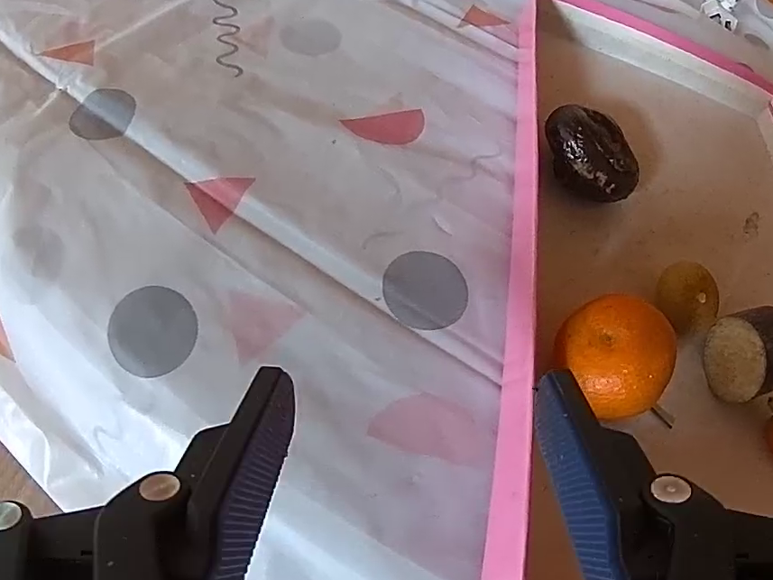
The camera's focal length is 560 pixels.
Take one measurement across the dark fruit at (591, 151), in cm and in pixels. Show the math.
Actual span ≈ 4.2 cm
Opposite edges: (582, 105), (602, 204)
Span in pixels = sqrt((602 - 582)^2 + (204 - 105)^2) = 101 px
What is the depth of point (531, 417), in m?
0.141
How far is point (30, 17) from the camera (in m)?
0.227
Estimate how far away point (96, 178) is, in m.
0.185
